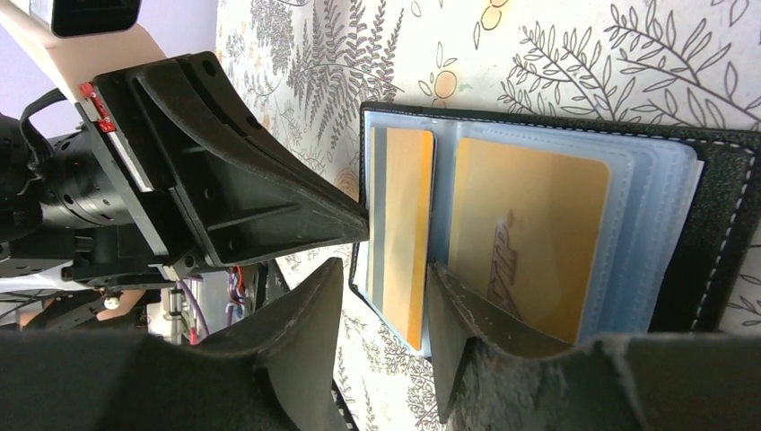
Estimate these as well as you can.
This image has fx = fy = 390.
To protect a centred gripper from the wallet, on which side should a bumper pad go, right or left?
Right
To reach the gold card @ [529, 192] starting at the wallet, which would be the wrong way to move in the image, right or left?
Right
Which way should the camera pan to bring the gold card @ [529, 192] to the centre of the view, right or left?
Right
